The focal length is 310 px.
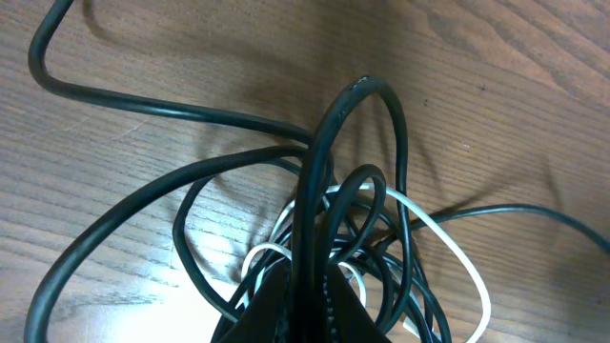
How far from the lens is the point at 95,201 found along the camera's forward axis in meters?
0.16

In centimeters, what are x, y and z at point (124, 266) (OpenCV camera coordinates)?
(-9.8, 5.1, 16.4)

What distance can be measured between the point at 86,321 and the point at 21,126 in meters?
0.11

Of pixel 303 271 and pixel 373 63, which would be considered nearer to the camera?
pixel 303 271

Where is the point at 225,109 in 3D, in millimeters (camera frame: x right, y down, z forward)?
(-43, -33, 162)

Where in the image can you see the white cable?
(465, 259)

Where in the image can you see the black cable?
[143, 109]

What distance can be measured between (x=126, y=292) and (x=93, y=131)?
0.09 m

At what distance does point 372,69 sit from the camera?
0.17 meters

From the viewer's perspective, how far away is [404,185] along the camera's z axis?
18.0 centimetres

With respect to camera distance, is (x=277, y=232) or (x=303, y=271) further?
(x=277, y=232)

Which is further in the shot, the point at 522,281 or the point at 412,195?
the point at 522,281

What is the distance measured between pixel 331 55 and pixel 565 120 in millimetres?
162

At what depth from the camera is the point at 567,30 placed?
0.626 feet

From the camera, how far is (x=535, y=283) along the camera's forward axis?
0.705 ft

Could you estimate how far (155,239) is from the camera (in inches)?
6.50

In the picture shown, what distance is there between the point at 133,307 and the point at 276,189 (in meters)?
0.10

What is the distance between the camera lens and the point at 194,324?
0.18m

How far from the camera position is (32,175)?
150mm
